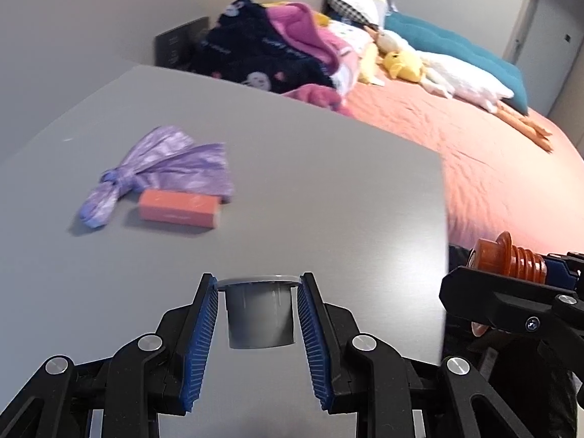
> Answer farther or closer: relative to the camera, which way must the knotted purple bag at pixel (162,171) move to reach the orange threaded cap at pixel (508,259)?
closer
> To get the small orange box at pixel (178,205) to the small grey cup, which way does it have to go in the frame: down or up?
down
> which way does the knotted purple bag at pixel (162,171) move in the image to get to the orange threaded cap at pixel (508,259), up or down?
down
> Is the knotted purple bag at pixel (162,171) farther from the camera or closer to it than the small grey cup?
farther
> Horizontal position check: is the orange threaded cap at pixel (508,259) right or left of the small orange box at pixel (178,205) in the image?
right
